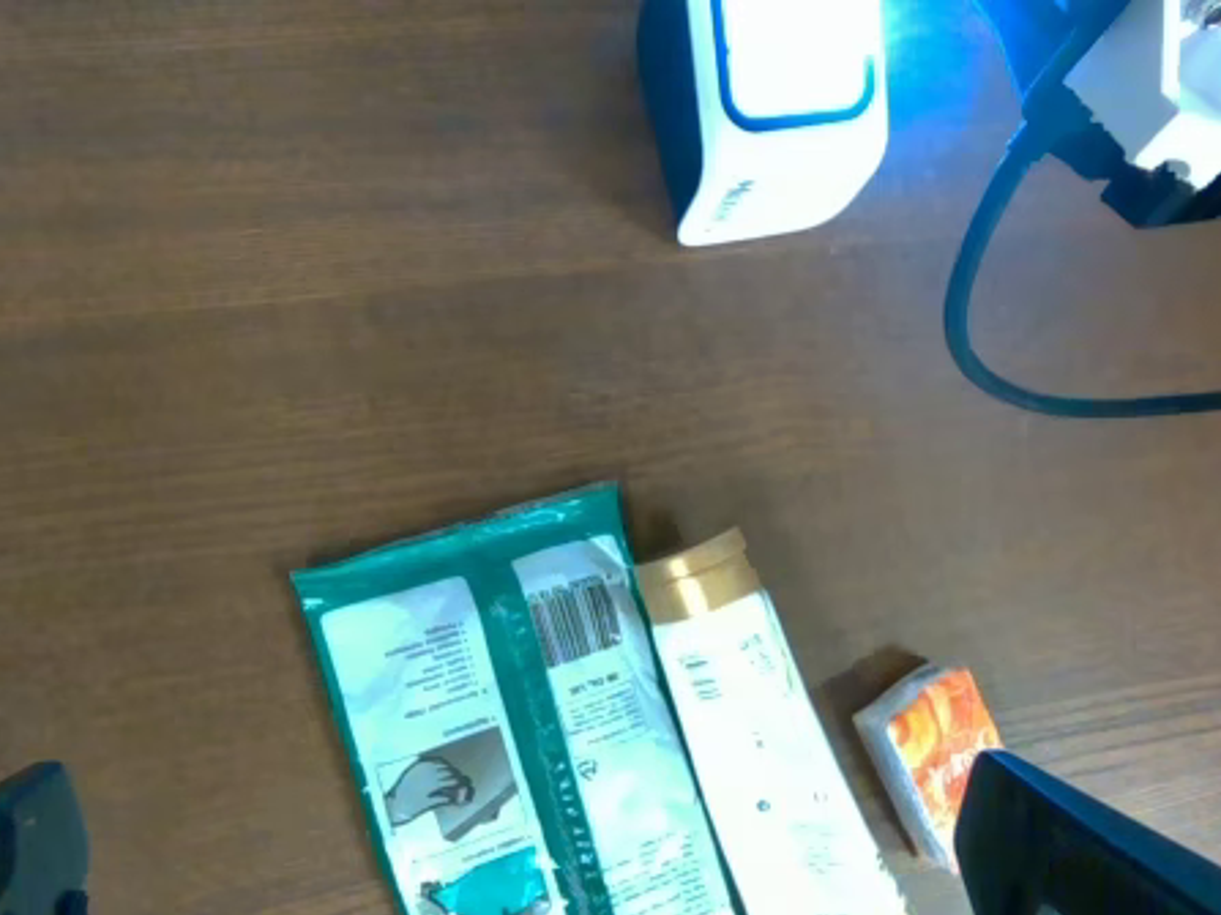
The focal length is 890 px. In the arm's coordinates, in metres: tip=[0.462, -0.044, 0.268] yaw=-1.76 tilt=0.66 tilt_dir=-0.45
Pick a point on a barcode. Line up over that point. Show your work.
Barcode: at (574, 618)
Where the gripper would land: (392, 696)
Error right in the image ≈ 0.074 m
Error up in the image ≈ 0.033 m
Image right, in the arm's axes = (cos(yaw), sin(yaw)) = (cos(-1.76), sin(-1.76)) = (-0.188, -0.982)
Image up, in the arm's axes = (-sin(yaw), cos(yaw)) = (0.982, -0.188)
Move = error right × image right + error up × image up = 0.074 × (-0.188, -0.982) + 0.033 × (0.982, -0.188) = (0.018, -0.079) m
New position = tip + move = (0.462, -0.044) + (0.018, -0.079) = (0.480, -0.123) m
Length of the move = √(0.018² + (-0.079)²) = 0.081 m
Already lined up (within 0.02 m)? 0.081 ≥ 0.02, so no
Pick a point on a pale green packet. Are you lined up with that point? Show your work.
Pale green packet: at (553, 864)
Where the gripper would land: (392, 696)
Error right in the image ≈ 0.064 m
Error up in the image ≈ -0.065 m
Image right, in the arm's axes = (cos(yaw), sin(yaw)) = (cos(-1.76), sin(-1.76)) = (-0.188, -0.982)
Image up, in the arm's axes = (-sin(yaw), cos(yaw)) = (0.982, -0.188)
Move = error right × image right + error up × image up = 0.064 × (-0.188, -0.982) + (-0.065) × (0.982, -0.188) = (-0.076, -0.051) m
New position = tip + move = (0.462, -0.044) + (-0.076, -0.051) = (0.386, -0.095) m
Length of the move = √((-0.076)² + (-0.051)²) = 0.092 m
Lined up (within 0.02 m)? 0.092 ≥ 0.02, so no
